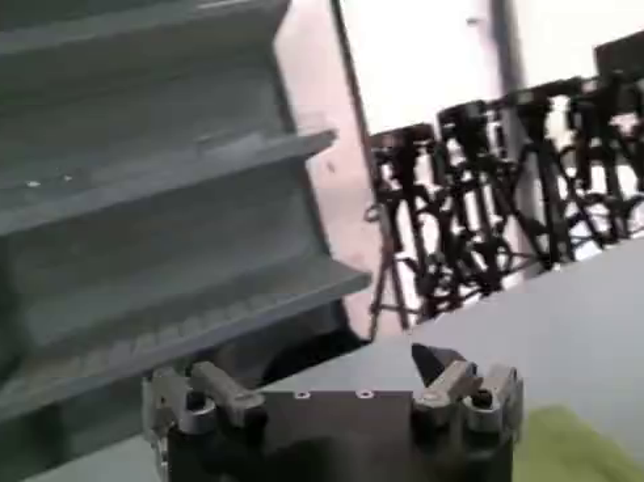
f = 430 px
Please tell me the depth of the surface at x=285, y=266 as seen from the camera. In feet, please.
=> 4.2 feet
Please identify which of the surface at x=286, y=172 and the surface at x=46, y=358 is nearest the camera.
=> the surface at x=46, y=358
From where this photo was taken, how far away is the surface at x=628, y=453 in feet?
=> 1.0 feet
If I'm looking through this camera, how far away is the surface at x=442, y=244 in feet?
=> 4.5 feet
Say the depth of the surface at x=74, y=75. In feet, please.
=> 3.5 feet
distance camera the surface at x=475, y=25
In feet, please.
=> 6.3 feet
